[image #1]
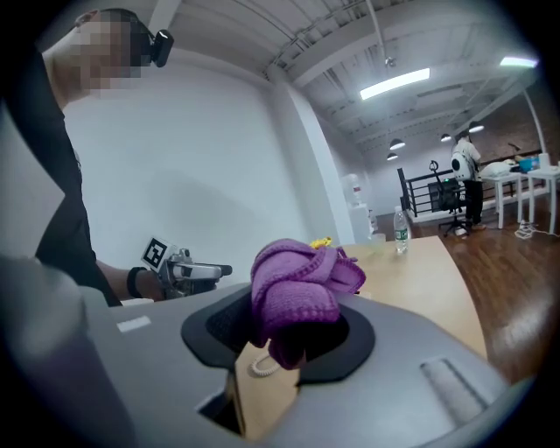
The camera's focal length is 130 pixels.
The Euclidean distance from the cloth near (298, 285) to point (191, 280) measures 25.5 cm.
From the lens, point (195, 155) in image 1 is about 66.2 cm away.
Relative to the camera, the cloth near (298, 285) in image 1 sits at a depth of 7.1 cm.
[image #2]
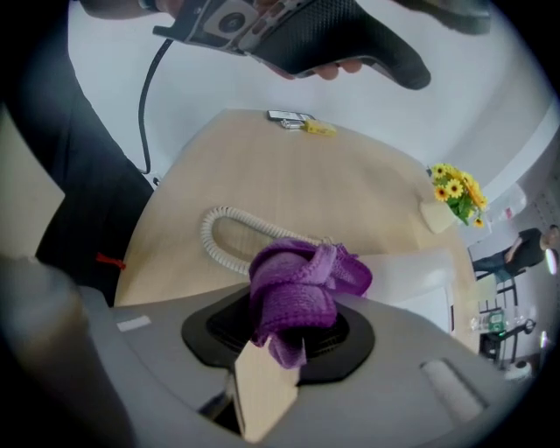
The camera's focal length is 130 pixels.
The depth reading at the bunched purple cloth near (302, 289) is 7.0 cm.
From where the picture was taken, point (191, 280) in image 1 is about 22.3 cm away.
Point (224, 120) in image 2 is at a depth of 33.5 cm.
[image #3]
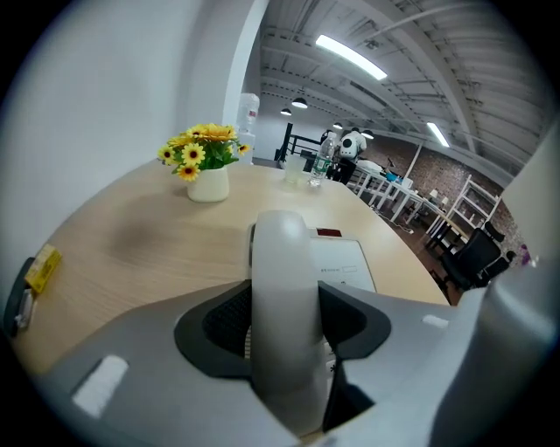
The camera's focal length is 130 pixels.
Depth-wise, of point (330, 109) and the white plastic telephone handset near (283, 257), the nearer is the white plastic telephone handset near (283, 257).
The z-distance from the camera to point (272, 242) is 9.8 cm.
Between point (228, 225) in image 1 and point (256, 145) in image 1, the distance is 72.4 cm.
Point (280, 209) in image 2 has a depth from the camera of 19.6 cm.
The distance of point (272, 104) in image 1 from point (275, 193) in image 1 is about 114.5 cm.
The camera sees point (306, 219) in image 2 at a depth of 19.5 cm.
